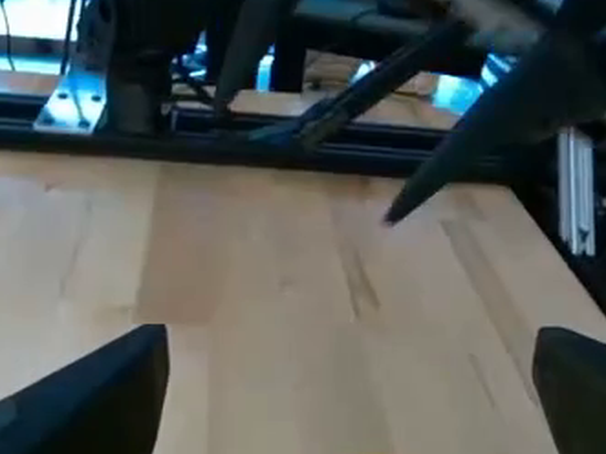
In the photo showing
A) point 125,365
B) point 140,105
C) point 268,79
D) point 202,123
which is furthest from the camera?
point 268,79

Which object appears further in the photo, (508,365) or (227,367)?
(508,365)

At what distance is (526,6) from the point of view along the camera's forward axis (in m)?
0.205

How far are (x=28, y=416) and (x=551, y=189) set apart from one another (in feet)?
1.792

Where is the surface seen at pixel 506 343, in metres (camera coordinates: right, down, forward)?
(0.131, 0.076, 0.387)

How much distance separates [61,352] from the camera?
32.4cm

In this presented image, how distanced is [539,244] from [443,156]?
1.093 ft

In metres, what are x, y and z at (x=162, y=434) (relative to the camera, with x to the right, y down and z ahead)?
(-0.071, 0.104, 0.290)

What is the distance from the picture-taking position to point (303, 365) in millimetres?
344

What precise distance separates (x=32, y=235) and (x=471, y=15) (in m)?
0.324

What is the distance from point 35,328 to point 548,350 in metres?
0.307

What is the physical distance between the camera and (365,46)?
77.3 centimetres

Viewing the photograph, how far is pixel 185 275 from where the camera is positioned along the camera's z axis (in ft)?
1.291

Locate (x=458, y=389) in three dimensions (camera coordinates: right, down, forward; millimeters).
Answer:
(91, 95, 348)

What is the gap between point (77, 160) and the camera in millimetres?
496

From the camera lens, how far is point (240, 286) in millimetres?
393

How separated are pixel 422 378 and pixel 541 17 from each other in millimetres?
217

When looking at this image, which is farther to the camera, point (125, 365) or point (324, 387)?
point (324, 387)

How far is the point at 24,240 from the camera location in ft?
1.309

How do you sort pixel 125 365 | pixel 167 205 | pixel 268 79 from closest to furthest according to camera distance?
pixel 125 365 < pixel 167 205 < pixel 268 79

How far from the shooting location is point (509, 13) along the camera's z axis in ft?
0.669

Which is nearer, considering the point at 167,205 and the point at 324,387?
the point at 324,387

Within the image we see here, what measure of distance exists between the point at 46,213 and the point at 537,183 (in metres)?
0.426
